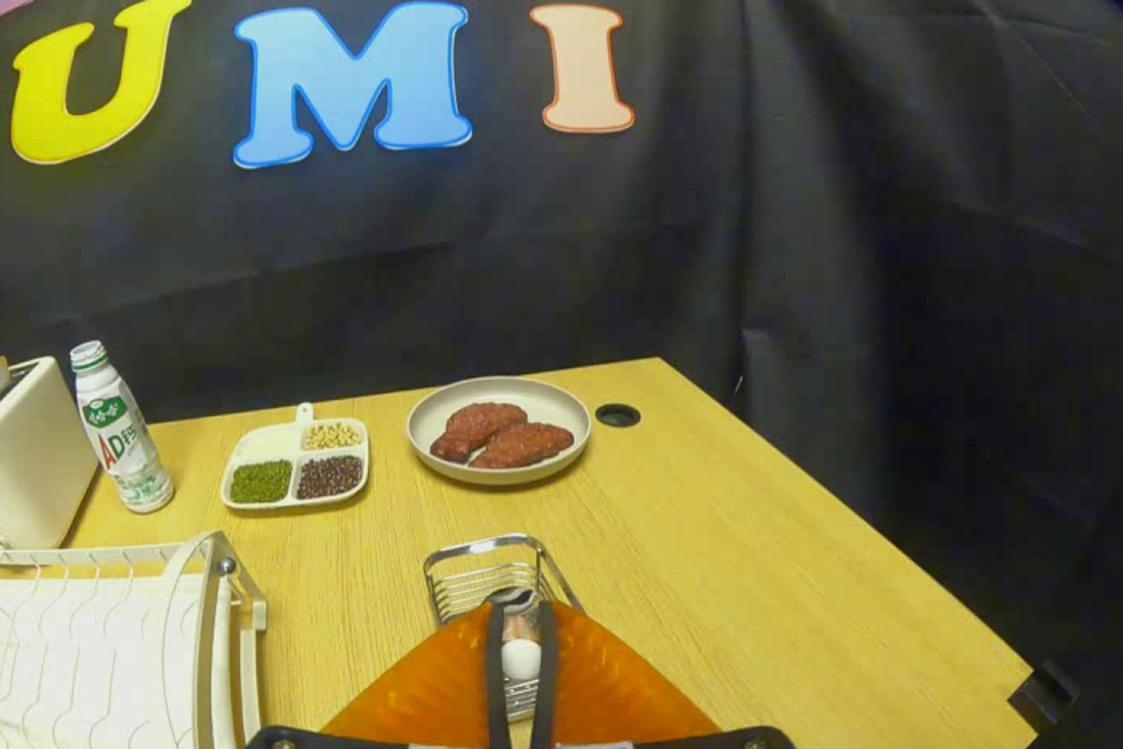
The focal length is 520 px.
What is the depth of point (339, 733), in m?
0.07
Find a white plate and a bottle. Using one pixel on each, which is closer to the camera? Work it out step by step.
White plate: pixel (549, 404), depth ≈ 58.6 cm
Bottle: pixel (114, 424), depth ≈ 36.1 cm
Comparison: 36.1 < 58.6
Closer: bottle
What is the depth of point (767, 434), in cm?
92.3
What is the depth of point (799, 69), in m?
0.65
